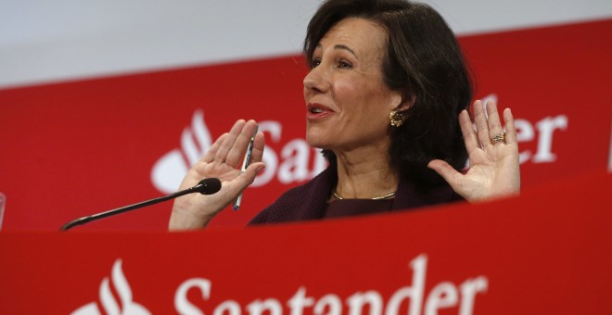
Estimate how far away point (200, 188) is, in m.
3.75
